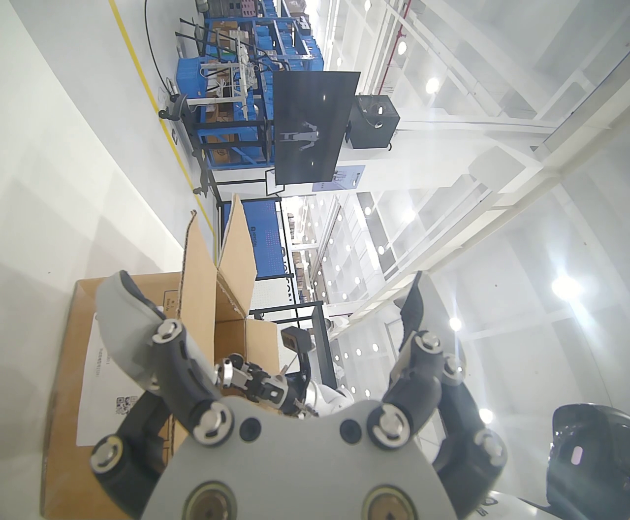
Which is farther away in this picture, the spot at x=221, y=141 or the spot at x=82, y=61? The spot at x=221, y=141
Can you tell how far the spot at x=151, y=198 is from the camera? 1.79 meters
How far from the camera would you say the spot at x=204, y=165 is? 2.90 meters
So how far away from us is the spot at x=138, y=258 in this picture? 0.40 meters
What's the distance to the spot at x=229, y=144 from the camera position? 2.78 meters
